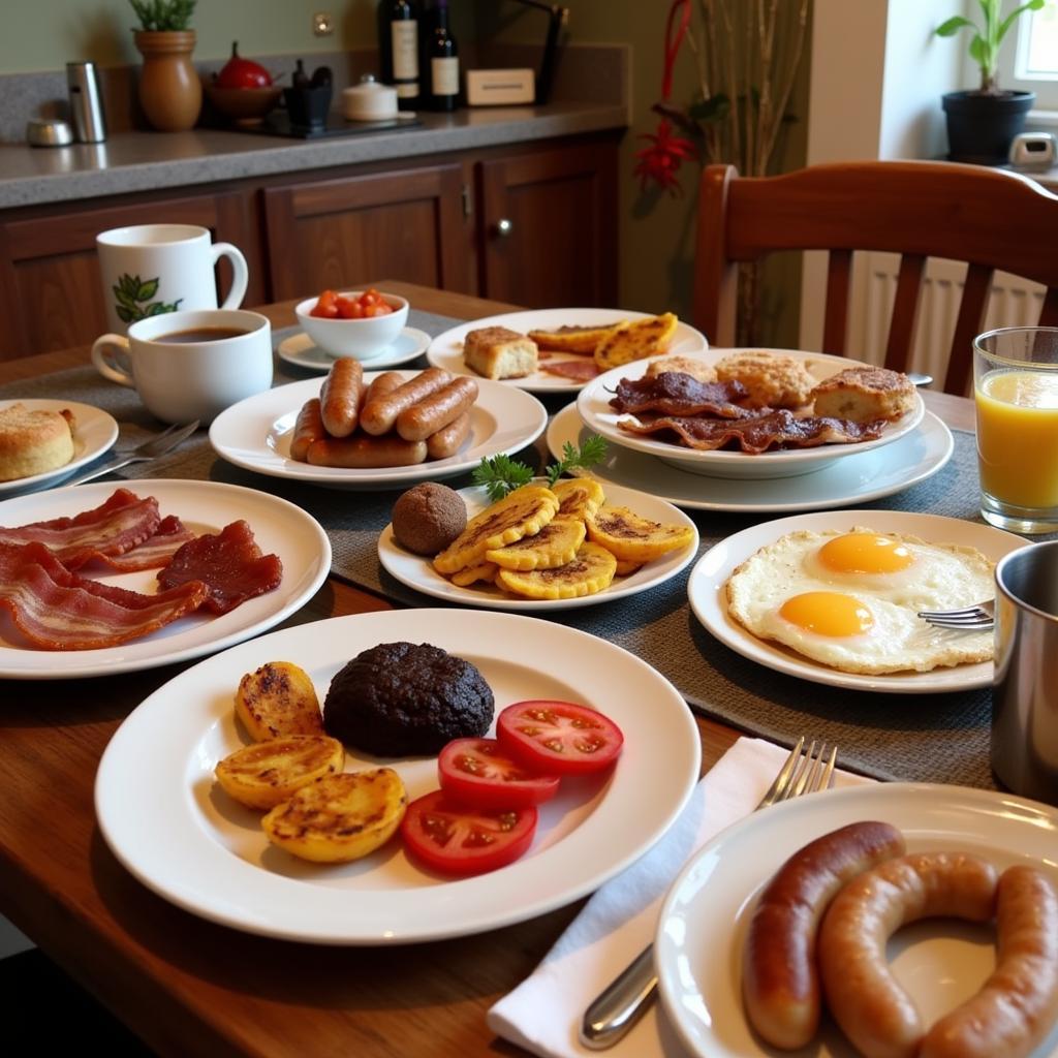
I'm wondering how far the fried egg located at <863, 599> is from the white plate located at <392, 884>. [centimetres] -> 34.3
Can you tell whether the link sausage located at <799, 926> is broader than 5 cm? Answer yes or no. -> no
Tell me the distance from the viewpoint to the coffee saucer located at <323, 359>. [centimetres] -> 158.9
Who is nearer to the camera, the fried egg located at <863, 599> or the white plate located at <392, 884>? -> white plate
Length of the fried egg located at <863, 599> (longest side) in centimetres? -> 14.7
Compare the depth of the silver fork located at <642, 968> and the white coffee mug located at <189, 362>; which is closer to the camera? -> silver fork
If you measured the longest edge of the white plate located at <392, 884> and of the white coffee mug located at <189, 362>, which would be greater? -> white plate
